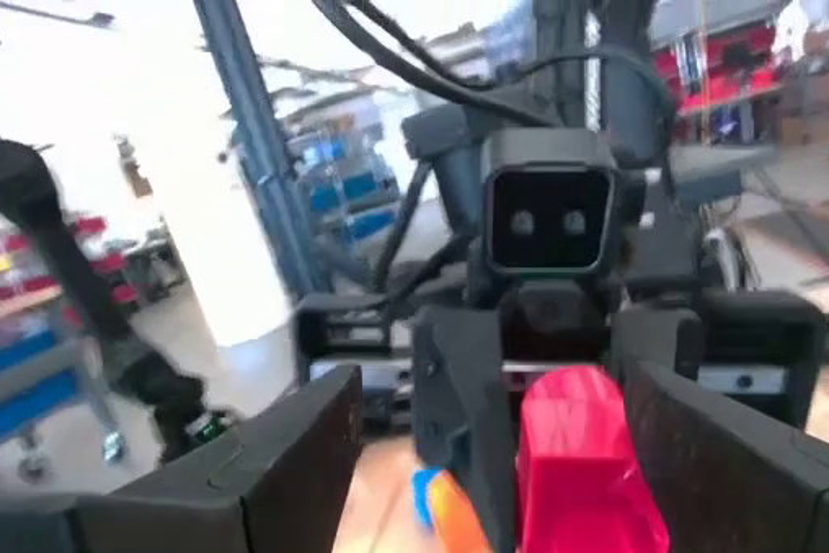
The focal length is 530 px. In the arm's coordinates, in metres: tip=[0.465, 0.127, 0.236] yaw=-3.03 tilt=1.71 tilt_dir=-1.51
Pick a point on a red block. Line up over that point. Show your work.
Red block: at (586, 465)
Spot straight below the gripper: (528, 490)
Error right in the image: about 0.012 m
Error up in the image: about -0.005 m (as if seen from straight overhead; perspective puts the point's pixel above the landing spot)
Image right, in the arm's axes = (cos(yaw), sin(yaw)) = (cos(-3.03), sin(-3.03)) = (-0.994, -0.111)
Image up, in the arm's axes = (-sin(yaw), cos(yaw)) = (0.111, -0.994)
Move = error right * image right + error up * image up = 0.012 * (-0.994, -0.111) + (-0.005) * (0.111, -0.994) = (-0.012, 0.004) m
Target = tip + move = (0.465, 0.127) + (-0.012, 0.004) = (0.453, 0.131) m
Distance to move = sqrt((-0.012)^2 + 0.004^2) = 0.013 m
Lined up before moving (within 0.02 m)? 0.013 < 0.02, so yes
